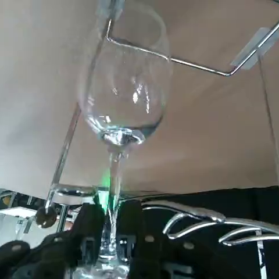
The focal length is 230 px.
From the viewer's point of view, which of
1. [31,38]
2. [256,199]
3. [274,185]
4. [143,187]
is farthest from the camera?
[256,199]

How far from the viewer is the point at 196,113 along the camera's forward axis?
1.490 feet

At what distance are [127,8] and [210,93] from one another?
0.659 ft

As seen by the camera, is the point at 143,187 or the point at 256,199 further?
the point at 256,199

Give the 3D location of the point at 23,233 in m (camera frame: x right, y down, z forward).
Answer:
(-1.711, 1.387, 3.186)

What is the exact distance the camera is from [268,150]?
1.833 ft

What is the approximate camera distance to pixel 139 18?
0.927 ft

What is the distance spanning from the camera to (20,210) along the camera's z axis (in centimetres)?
281.0

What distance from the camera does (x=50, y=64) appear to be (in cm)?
37.2

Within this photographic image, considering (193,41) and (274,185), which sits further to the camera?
(274,185)

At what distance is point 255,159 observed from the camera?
2.000 ft

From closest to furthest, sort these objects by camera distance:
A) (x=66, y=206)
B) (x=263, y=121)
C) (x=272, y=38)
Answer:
1. (x=272, y=38)
2. (x=263, y=121)
3. (x=66, y=206)

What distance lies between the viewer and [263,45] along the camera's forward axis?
303 mm

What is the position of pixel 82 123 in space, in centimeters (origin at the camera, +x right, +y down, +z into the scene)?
(-13.8, -3.9, 54.1)

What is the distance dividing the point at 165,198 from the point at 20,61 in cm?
91.6

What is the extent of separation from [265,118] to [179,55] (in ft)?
0.755

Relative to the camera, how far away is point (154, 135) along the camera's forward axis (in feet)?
1.807

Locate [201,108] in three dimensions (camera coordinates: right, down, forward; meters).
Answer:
(0.118, -0.060, 0.439)

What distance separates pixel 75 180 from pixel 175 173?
0.497m

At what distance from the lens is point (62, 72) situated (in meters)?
0.388

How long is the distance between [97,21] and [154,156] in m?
0.440

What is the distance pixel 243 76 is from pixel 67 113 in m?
0.361

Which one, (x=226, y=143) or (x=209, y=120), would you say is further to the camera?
(x=226, y=143)
